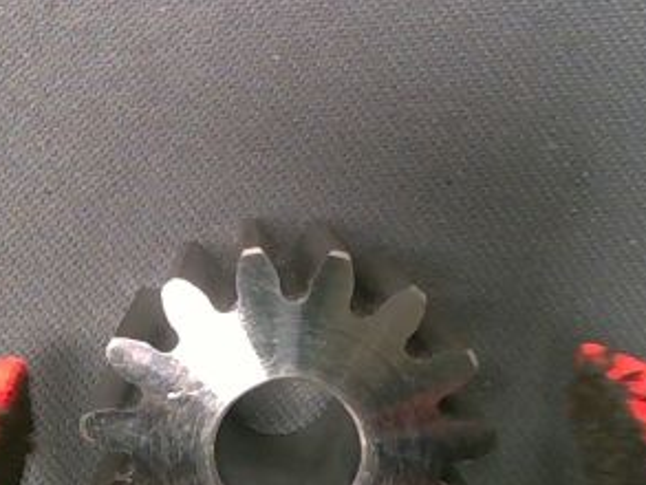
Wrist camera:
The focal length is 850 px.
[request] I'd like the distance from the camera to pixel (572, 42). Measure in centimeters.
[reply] Roughly 10.8 centimeters.
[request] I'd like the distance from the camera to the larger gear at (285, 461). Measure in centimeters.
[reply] Roughly 10.1 centimeters.
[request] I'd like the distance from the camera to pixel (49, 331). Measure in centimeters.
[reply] Roughly 10.8 centimeters.
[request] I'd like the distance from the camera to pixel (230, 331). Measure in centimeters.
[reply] Roughly 8.5 centimeters.
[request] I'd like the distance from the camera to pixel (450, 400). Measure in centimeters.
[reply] Roughly 9.3 centimeters.
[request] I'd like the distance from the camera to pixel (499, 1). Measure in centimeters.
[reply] Roughly 10.7 centimeters.
